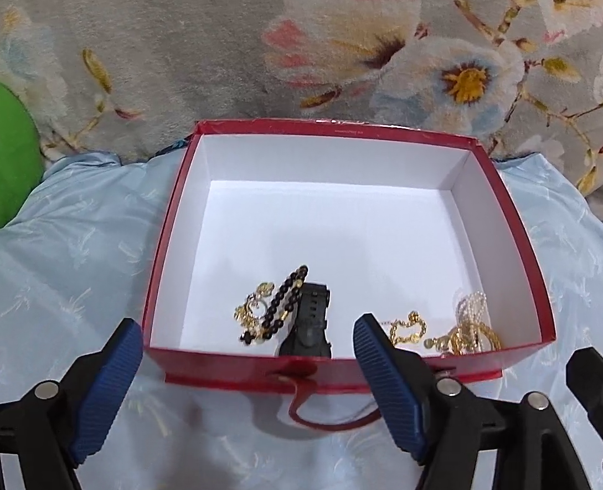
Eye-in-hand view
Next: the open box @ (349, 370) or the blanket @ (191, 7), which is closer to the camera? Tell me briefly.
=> The open box, by the look of it.
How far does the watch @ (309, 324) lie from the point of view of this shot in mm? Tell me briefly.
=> The camera is 274mm from the watch @ (309, 324).
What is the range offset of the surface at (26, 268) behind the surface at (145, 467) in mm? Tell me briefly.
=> Roughly 105mm.
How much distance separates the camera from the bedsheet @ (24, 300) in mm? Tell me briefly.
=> 286mm from the camera.
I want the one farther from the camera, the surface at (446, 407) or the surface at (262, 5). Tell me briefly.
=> The surface at (262, 5) is more distant.
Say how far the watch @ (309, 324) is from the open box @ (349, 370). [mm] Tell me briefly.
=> About 64mm, straight-line.
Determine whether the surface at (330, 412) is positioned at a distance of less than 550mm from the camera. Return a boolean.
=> True
